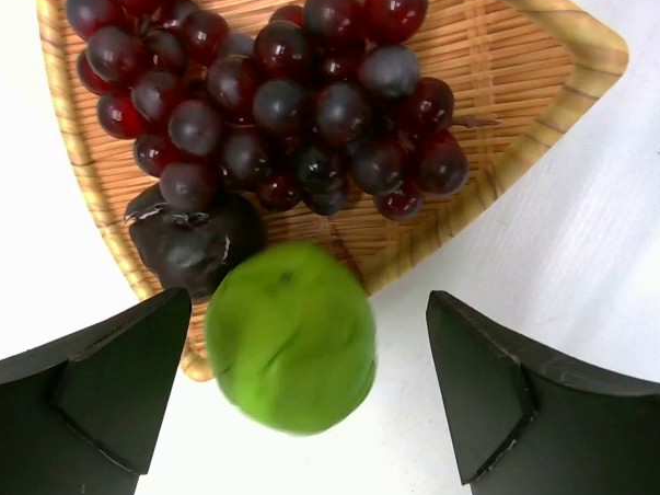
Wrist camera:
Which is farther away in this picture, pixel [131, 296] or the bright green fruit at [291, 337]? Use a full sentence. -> Between pixel [131, 296] and the bright green fruit at [291, 337], the more distant from the lens is pixel [131, 296].
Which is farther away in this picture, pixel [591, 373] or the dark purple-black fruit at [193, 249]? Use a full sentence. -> Between pixel [591, 373] and the dark purple-black fruit at [193, 249], the more distant from the lens is the dark purple-black fruit at [193, 249].
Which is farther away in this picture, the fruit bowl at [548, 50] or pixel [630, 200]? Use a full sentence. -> Between the fruit bowl at [548, 50] and pixel [630, 200], the more distant from the lens is pixel [630, 200].
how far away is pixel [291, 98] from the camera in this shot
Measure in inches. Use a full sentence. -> The camera sees pixel [291, 98] at a depth of 5.5 in.
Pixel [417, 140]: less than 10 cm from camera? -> No.
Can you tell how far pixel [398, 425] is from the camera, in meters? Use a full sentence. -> The camera sees pixel [398, 425] at a depth of 0.272 m.
